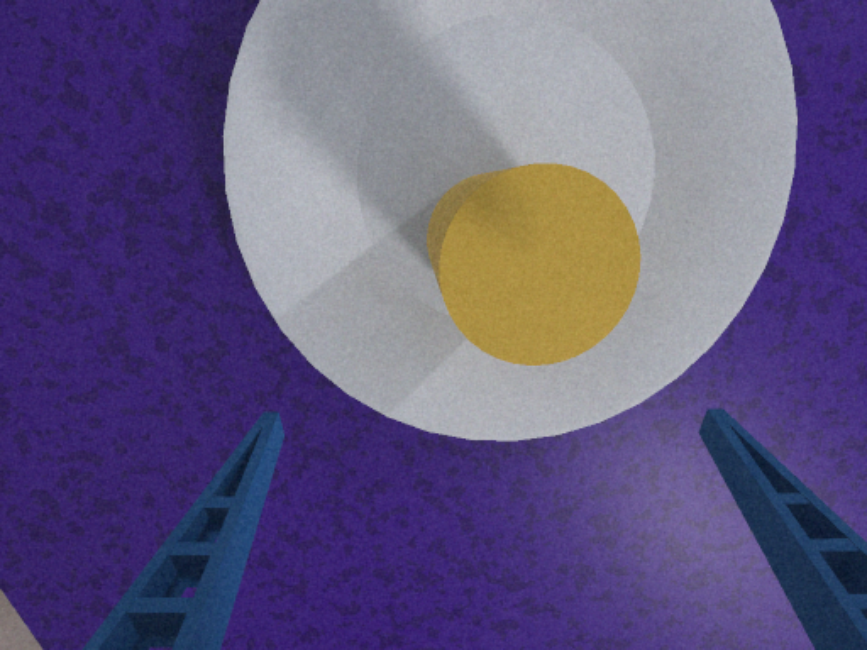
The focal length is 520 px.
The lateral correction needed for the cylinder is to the right.
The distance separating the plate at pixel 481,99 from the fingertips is 132 mm.
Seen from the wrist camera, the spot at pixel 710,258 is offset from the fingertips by 92 mm to the right.
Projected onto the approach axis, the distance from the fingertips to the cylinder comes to 42 mm.
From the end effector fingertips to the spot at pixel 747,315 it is 170 mm.
